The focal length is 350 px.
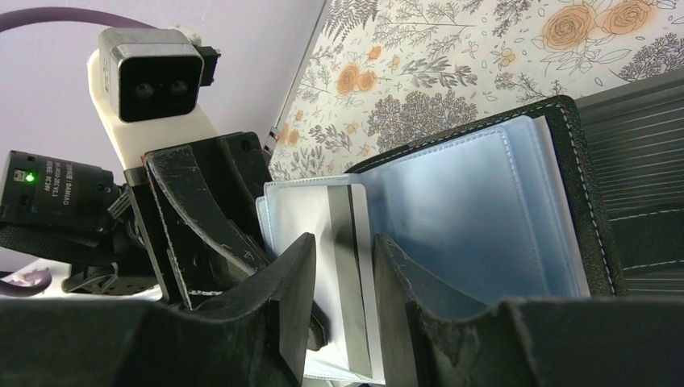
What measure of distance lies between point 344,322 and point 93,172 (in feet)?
0.64

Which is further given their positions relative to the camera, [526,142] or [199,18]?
[199,18]

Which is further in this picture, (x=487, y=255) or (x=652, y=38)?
(x=652, y=38)

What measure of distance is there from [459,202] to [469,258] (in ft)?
0.07

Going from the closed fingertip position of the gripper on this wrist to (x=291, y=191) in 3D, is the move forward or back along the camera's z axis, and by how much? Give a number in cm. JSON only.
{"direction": "forward", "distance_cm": 1.9}

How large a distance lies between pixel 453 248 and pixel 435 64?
322 mm

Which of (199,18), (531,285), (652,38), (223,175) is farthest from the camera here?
(199,18)

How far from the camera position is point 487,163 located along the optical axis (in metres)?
0.12

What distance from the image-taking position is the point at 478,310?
0.07m

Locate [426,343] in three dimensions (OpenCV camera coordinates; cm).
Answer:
(1.2, 2.1, 5.0)

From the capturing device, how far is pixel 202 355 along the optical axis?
0.04 metres

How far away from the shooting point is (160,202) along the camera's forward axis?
17.7 cm

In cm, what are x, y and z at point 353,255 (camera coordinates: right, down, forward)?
(0.3, 2.4, 14.5)

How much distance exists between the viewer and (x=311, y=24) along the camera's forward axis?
615 millimetres

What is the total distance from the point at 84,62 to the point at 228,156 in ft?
1.57

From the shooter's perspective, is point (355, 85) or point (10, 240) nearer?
point (10, 240)

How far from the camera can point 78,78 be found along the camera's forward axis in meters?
0.51

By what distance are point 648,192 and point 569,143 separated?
3.64 inches

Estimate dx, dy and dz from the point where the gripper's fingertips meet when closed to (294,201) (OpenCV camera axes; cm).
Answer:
(-2.3, -1.7, 1.7)

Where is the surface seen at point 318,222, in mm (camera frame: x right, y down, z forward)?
(-12, 11, 156)

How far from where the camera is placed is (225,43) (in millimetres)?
599

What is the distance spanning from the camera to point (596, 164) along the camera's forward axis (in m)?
0.19

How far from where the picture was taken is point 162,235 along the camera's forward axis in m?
0.19

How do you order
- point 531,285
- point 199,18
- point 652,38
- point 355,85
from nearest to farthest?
point 531,285, point 652,38, point 355,85, point 199,18

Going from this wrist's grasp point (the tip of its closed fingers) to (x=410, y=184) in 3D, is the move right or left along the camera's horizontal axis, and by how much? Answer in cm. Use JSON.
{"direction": "right", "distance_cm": 2.6}

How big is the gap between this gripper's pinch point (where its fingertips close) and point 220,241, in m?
0.06

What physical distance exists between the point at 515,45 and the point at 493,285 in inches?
11.61
